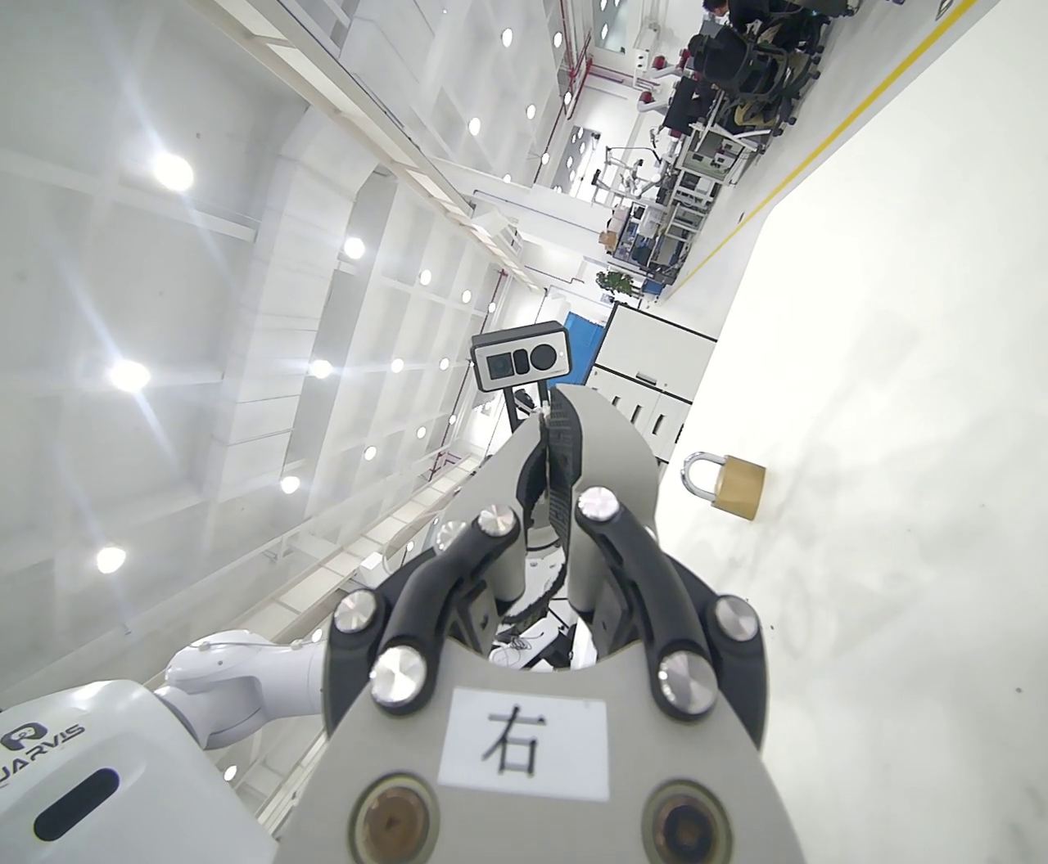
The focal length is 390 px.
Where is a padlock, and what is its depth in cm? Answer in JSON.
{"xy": [740, 481], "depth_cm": 30.7}
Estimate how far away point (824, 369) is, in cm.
27.5
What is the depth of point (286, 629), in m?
4.298
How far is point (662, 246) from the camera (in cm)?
581.4
